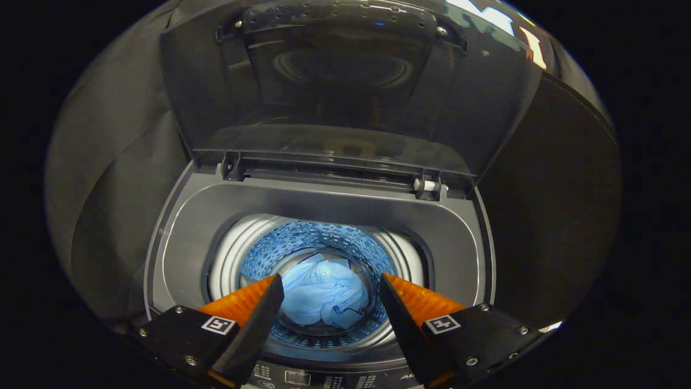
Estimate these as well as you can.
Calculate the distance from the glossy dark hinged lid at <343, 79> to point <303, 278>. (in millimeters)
Approx. 255 millimeters.

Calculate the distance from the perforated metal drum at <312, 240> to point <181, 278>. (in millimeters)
Approx. 179 millimeters.

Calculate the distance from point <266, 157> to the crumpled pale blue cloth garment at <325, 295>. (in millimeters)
Approx. 206 millimeters.

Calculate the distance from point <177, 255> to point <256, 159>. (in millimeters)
Approx. 170 millimeters.

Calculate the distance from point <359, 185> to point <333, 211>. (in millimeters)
Approx. 47 millimeters.

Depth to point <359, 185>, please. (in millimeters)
Approx. 230 millimeters.

